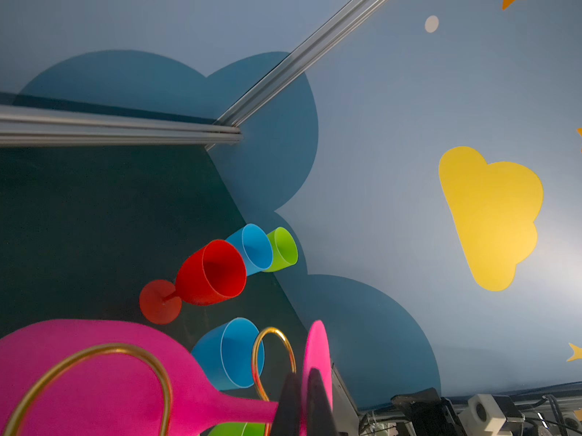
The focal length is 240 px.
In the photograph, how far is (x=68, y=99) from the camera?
1.245 feet

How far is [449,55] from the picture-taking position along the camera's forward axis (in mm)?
516

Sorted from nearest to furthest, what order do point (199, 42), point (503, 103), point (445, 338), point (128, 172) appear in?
point (199, 42) < point (128, 172) < point (503, 103) < point (445, 338)

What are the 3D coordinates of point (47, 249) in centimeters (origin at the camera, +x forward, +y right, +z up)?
(32.9, -31.4, -3.9)

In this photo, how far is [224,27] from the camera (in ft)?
1.34

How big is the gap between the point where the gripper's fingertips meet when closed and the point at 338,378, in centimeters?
88.5

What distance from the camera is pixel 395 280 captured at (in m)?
0.67

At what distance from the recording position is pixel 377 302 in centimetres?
70.5

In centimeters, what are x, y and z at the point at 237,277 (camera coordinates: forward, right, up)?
(38.4, -8.3, -9.0)

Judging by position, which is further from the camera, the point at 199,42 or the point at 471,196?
the point at 471,196

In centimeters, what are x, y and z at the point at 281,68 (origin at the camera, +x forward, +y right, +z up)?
(60.5, -2.0, 32.0)

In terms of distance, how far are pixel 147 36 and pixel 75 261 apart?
0.978 feet

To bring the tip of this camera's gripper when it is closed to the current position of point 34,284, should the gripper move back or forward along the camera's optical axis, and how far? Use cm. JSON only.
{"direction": "forward", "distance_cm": 21.5}

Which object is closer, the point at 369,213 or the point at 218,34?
the point at 218,34

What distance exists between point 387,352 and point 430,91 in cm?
68.2

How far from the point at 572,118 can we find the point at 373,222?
0.41 metres

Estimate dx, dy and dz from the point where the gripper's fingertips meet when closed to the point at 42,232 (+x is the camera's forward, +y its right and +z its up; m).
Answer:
(0.244, -0.325, 0.042)

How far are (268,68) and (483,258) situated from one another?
0.67 metres

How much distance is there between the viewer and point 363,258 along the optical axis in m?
0.69

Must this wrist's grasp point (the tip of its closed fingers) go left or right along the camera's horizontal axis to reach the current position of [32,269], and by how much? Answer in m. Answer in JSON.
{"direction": "left", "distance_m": 0.318}

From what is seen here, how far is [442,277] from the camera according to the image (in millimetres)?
624

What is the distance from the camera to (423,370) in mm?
711

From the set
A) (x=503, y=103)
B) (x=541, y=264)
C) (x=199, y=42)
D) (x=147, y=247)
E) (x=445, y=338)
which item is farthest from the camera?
(x=445, y=338)

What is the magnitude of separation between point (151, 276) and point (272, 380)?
0.36 m

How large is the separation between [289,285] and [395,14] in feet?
2.25

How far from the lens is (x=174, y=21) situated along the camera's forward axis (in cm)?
35.5
